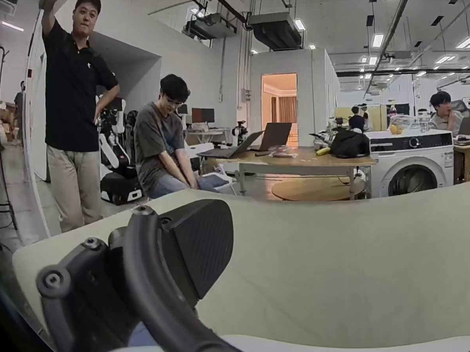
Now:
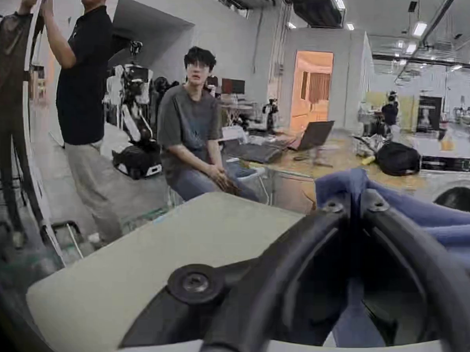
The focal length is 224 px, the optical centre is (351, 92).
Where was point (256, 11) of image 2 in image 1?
[219, 40]
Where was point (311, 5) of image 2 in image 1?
[270, 29]
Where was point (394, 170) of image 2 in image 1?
[345, 154]
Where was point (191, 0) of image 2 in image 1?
[157, 32]
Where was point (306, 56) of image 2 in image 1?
[271, 80]
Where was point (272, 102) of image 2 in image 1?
[241, 124]
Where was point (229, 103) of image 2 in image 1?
[200, 131]
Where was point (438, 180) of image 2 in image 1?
[389, 160]
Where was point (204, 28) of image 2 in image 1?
[171, 60]
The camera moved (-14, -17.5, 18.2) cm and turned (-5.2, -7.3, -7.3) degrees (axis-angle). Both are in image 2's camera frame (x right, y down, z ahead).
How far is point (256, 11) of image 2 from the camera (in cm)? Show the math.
In image 1: (219, 40)
Lens distortion: too large to triangulate
Depth ≈ 584.6 cm
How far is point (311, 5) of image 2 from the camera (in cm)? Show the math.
In image 1: (270, 29)
Lens distortion: too large to triangulate
Depth ≈ 511.5 cm
